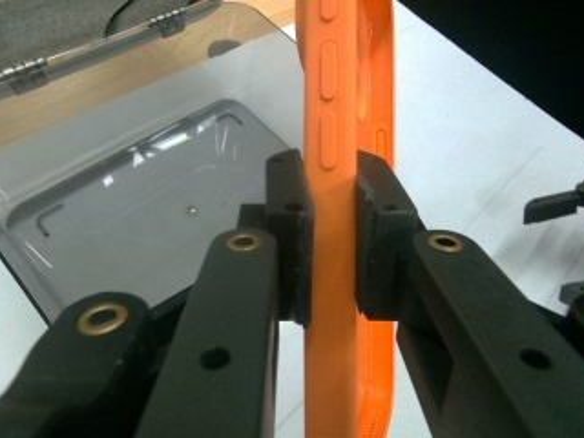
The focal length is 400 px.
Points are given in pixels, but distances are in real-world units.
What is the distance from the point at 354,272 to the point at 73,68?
246mm

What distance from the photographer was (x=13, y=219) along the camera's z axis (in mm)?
284

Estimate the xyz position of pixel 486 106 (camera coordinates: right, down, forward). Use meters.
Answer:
(0.228, -0.132, 0.459)

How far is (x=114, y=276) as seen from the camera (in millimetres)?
277

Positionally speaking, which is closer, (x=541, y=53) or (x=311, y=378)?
(x=311, y=378)

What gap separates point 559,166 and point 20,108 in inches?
20.22

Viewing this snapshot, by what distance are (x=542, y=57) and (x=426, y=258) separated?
746mm

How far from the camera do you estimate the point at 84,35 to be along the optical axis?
120.4 cm

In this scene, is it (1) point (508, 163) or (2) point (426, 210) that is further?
(1) point (508, 163)

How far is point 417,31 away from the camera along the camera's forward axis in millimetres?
509

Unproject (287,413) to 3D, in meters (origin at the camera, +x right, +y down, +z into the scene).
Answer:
(-0.003, 0.127, 0.257)

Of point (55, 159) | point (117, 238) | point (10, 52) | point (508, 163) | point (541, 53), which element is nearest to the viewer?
point (117, 238)

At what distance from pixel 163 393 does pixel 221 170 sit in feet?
0.992

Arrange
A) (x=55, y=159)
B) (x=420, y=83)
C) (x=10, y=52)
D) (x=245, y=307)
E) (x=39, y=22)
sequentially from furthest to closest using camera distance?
(x=39, y=22) > (x=10, y=52) > (x=420, y=83) > (x=55, y=159) > (x=245, y=307)

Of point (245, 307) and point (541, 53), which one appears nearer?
point (245, 307)

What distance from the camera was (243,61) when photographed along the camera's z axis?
360mm

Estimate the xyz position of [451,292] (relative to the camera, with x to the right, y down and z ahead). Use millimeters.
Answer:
(26, 12, 65)

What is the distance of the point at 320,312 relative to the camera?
9.4cm

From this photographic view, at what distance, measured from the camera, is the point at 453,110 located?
44.3cm

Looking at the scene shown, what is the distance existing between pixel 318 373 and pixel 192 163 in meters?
0.273

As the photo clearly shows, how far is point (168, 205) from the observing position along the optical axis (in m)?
0.314

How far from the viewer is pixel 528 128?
453 mm
